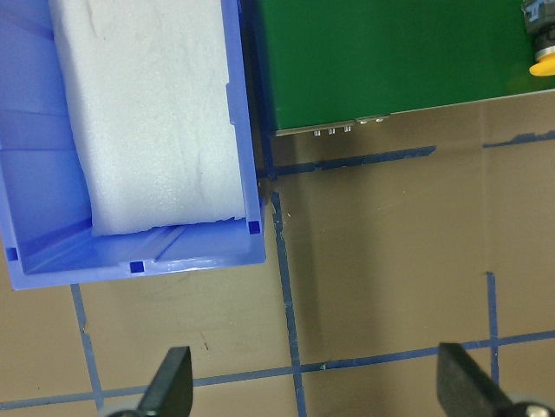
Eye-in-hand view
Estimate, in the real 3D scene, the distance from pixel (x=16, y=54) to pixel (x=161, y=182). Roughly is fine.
16 cm.

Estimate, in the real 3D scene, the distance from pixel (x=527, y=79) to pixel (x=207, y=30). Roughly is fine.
30 cm.

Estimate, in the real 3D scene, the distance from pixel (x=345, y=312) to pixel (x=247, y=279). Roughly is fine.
12 cm.

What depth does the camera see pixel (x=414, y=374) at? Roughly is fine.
49 cm.

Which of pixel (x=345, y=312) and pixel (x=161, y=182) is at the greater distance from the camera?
Pixel (x=345, y=312).

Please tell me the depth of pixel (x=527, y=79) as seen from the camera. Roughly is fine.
37 cm.

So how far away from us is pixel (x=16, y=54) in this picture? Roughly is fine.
34 cm.

